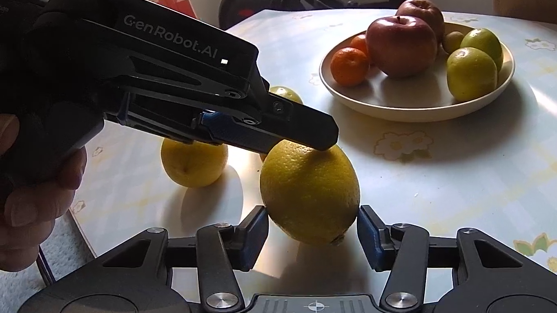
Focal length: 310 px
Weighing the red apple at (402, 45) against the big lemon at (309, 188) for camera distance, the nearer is the big lemon.
